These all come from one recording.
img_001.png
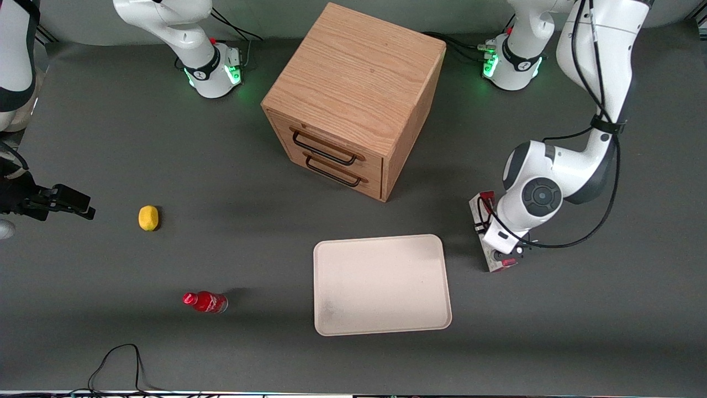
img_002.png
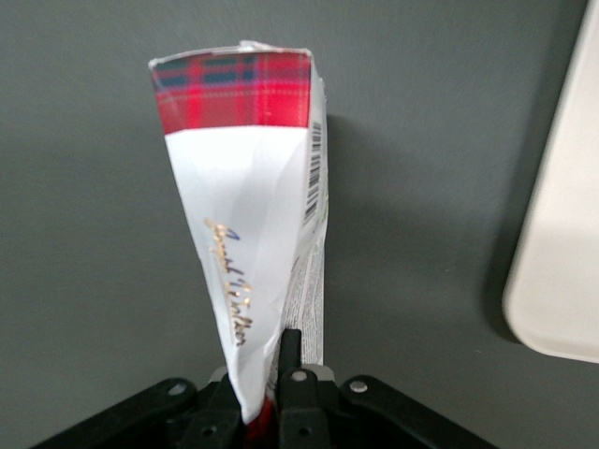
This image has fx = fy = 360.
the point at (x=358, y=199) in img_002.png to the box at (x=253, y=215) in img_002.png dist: 14 centimeters
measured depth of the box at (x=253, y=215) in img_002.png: 9 centimeters
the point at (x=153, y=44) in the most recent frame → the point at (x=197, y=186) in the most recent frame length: 16 centimeters
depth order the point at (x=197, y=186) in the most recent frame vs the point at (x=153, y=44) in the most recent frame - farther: the point at (x=153, y=44) in the most recent frame
